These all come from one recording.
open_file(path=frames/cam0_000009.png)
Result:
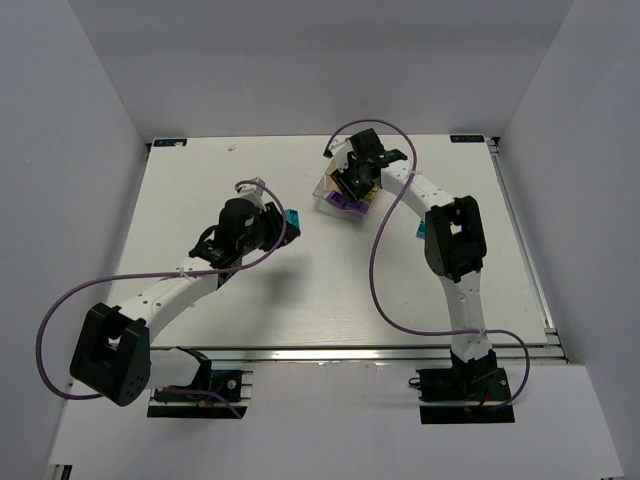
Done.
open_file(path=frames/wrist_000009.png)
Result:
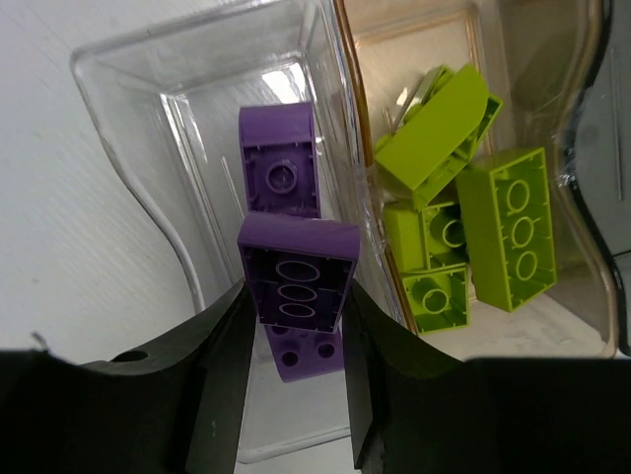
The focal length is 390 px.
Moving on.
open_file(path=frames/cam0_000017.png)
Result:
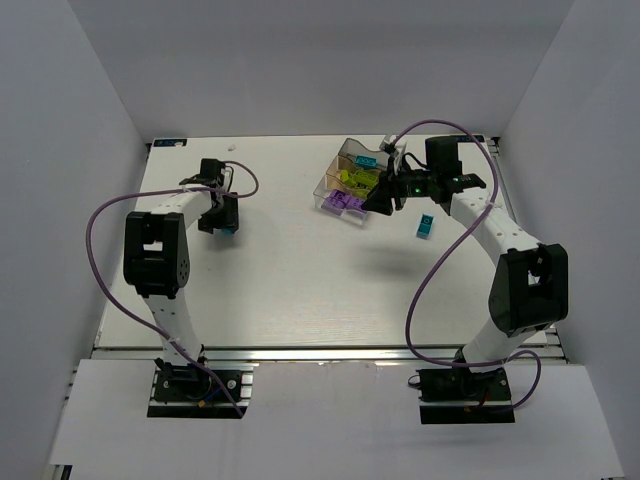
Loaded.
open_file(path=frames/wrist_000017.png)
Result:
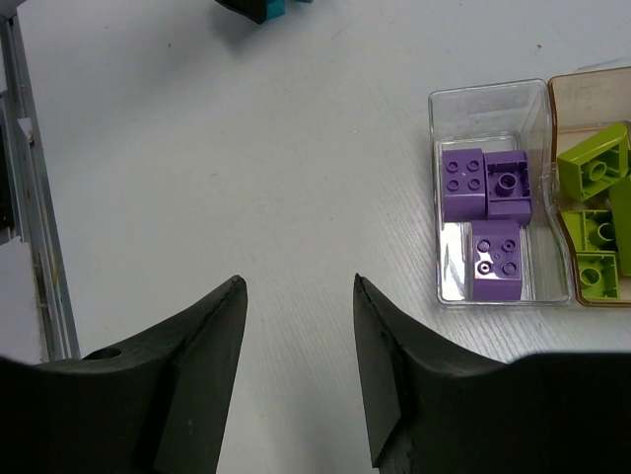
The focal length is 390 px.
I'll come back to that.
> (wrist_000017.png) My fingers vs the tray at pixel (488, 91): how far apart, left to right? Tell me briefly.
Roughly 13.2 cm right.
